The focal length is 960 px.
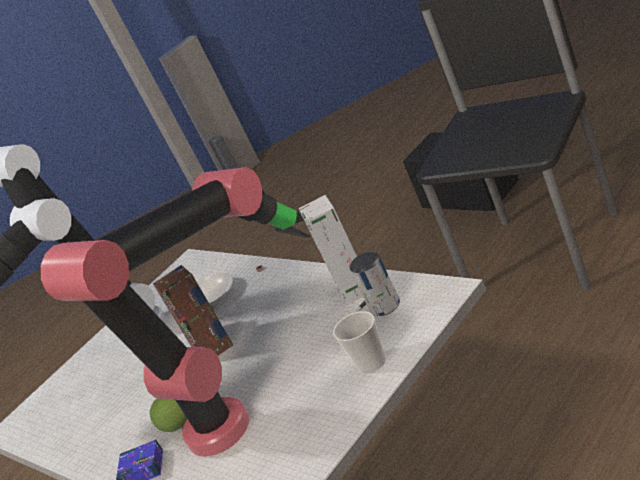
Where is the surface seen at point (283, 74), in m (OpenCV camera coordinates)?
(-0.178, -0.809, 4.696)

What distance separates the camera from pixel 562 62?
9.427 feet

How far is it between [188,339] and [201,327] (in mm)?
55

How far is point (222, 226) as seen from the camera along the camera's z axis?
13.998ft

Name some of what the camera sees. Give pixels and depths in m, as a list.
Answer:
- box (192,310): 2.032 m

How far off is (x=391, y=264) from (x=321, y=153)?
3.895 feet

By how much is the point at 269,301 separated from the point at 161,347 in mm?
522

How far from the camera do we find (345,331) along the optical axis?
6.041 ft

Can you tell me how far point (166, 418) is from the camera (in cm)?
188.3

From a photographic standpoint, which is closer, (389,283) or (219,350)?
(389,283)

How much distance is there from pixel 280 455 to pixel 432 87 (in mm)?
3133

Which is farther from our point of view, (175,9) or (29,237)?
(175,9)

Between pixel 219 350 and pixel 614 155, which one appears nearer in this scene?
pixel 219 350

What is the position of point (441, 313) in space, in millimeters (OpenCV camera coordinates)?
(239, 145, 1889)

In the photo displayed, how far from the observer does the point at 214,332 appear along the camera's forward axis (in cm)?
207.1

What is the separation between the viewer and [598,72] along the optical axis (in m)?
4.016

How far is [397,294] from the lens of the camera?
77.74 inches

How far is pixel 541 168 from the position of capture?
8.740ft
